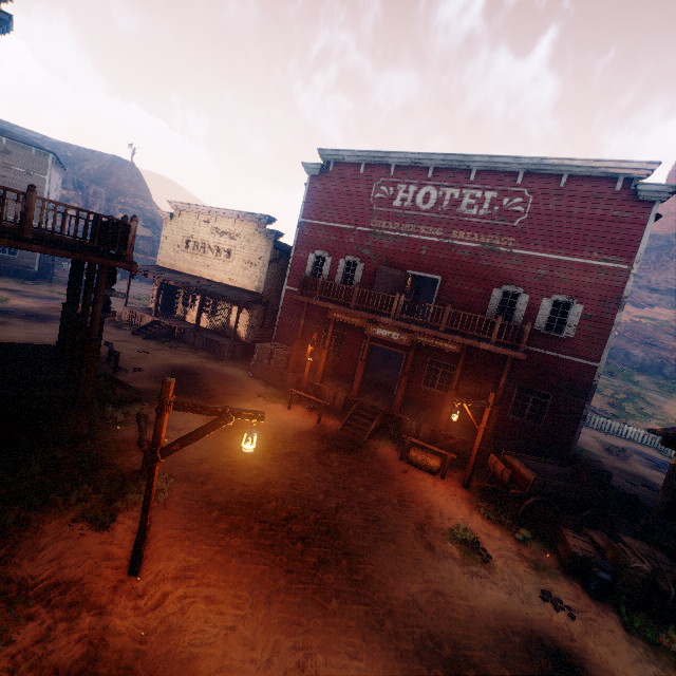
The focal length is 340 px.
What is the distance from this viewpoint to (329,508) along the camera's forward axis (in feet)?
28.2

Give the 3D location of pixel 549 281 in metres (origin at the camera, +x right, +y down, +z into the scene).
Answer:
(9.06, -2.42, 14.46)

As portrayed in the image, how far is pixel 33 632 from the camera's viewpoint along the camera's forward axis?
4.51m

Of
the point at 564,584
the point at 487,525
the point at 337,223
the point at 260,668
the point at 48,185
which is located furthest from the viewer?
the point at 48,185

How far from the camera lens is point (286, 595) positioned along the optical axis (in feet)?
19.5

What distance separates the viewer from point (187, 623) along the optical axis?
507 centimetres

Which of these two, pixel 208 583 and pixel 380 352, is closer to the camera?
pixel 208 583

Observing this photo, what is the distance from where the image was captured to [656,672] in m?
6.19

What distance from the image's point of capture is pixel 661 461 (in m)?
21.3

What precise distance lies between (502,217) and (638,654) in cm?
1457

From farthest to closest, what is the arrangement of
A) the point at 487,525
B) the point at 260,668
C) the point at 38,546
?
the point at 487,525
the point at 38,546
the point at 260,668

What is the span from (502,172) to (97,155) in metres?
79.6

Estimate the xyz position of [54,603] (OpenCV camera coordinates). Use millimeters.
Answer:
(-4110, 3850, 4898)

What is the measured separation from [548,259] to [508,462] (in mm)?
8907

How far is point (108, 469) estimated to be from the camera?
7.96 m

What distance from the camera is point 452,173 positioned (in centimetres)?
1616

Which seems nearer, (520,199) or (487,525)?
(487,525)

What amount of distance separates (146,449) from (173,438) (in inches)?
95.1

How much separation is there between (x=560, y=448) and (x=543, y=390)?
251 cm

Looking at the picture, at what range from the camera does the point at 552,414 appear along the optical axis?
47.4 ft

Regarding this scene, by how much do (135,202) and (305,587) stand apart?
75191 mm

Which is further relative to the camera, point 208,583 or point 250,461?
point 250,461

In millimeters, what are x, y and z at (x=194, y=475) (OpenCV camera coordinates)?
(-3639, 3505, 8594)
